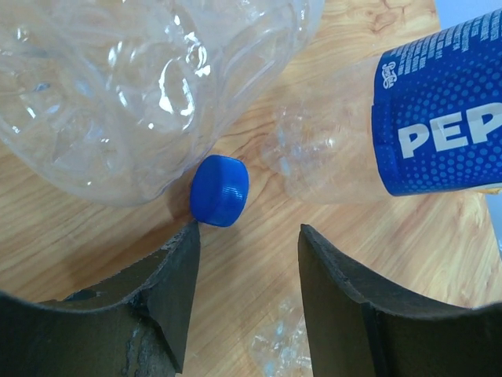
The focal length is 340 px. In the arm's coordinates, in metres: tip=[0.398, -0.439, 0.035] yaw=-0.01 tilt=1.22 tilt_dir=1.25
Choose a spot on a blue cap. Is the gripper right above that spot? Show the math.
Blue cap: pixel (220, 186)
Going straight down, the gripper lands at: (223, 234)
Error right in the image: about -0.021 m
Error up in the image: about 0.016 m
Image right, in the arm's axes = (cos(yaw), sin(yaw)) = (cos(-0.01), sin(-0.01)) = (1.000, -0.010)
Image up, in the arm's axes = (-sin(yaw), cos(yaw)) = (0.010, 1.000)
Move = error right * image right + error up * image up = -0.021 * (1.000, -0.010) + 0.016 * (0.010, 1.000) = (-0.021, 0.016) m
New position = tip + move = (0.398, -0.439) + (-0.021, 0.016) = (0.377, -0.423) m
Distance to move = sqrt((-0.021)^2 + 0.016^2) = 0.026 m
Lined up (within 0.02 m)? 0.026 >= 0.02, so no
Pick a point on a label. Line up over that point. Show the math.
Label: pixel (475, 113)
Going straight down, the gripper lands at: (223, 234)
Error right in the image: about 0.026 m
Error up in the image: about 0.034 m
Image right, in the arm's axes = (cos(yaw), sin(yaw)) = (cos(-0.01), sin(-0.01)) = (1.000, -0.010)
Image up, in the arm's axes = (-sin(yaw), cos(yaw)) = (0.010, 1.000)
Move = error right * image right + error up * image up = 0.026 * (1.000, -0.010) + 0.034 * (0.010, 1.000) = (0.026, 0.034) m
New position = tip + move = (0.398, -0.439) + (0.026, 0.034) = (0.424, -0.405) m
Distance to move = sqrt(0.026^2 + 0.034^2) = 0.043 m
Already lined up (within 0.02 m)? 0.043 >= 0.02, so no
